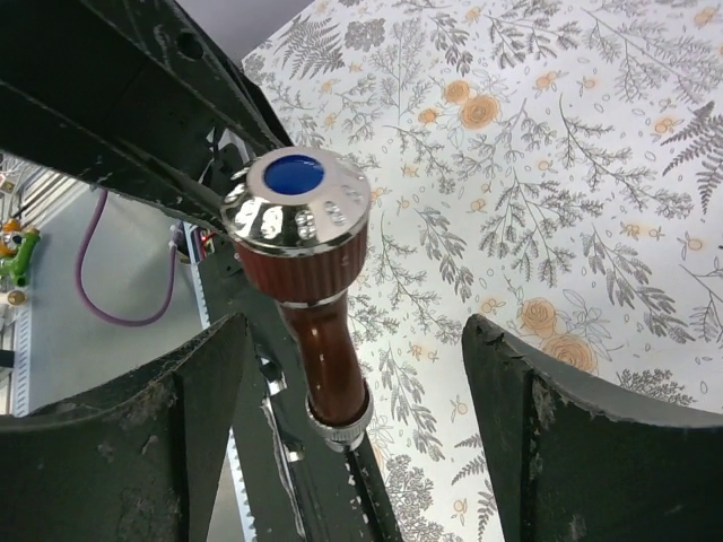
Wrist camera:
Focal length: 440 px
distance camera to the round blue disc at (295, 174)	11 cm.
camera depth of the dark red-brown faucet at (295, 211)	10 cm.
